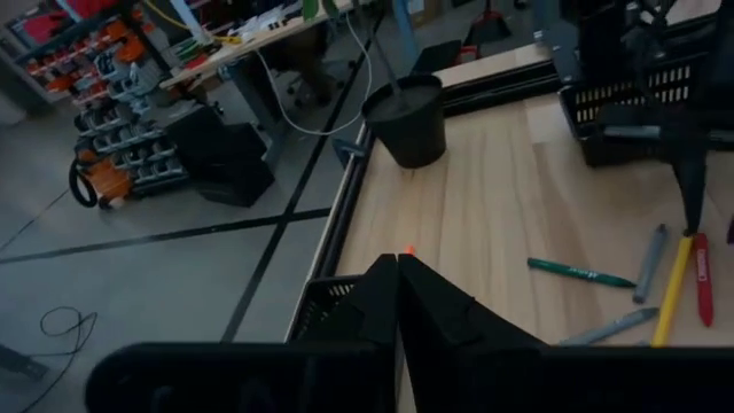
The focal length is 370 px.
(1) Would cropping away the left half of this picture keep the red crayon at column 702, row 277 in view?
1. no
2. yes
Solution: 2
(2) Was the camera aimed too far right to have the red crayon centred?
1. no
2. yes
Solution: 1
